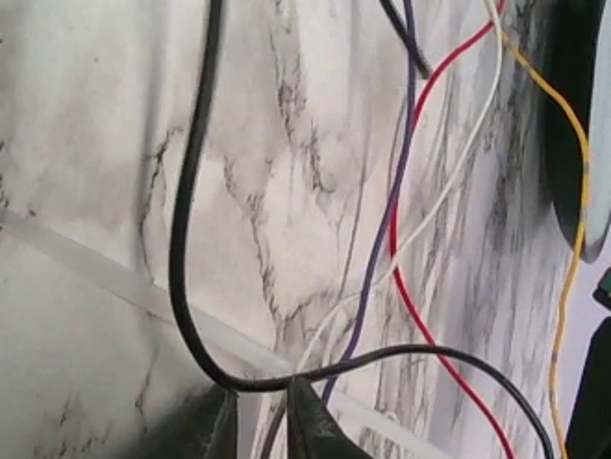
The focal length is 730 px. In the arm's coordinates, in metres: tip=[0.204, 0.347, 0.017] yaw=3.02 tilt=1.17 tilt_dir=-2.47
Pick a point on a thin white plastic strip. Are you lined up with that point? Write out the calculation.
Thin white plastic strip: at (99, 271)
Spot straight below the gripper: (221, 396)
Error right in the image ≈ -0.037 m
Error up in the image ≈ 0.029 m
Image right, in the arm's axes = (cos(yaw), sin(yaw)) = (cos(3.02), sin(3.02)) = (-0.993, 0.121)
Image up, in the arm's axes = (-sin(yaw), cos(yaw)) = (-0.121, -0.993)
Move = error right * image right + error up * image up = -0.037 * (-0.993, 0.121) + 0.029 * (-0.121, -0.993) = (0.033, -0.033) m
New position = tip + move = (0.204, 0.347) + (0.033, -0.033) = (0.237, 0.314) m
Distance to move = sqrt(0.033^2 + (-0.033)^2) = 0.047 m
Lined up (within 0.02 m)? 0.047 >= 0.02, so no
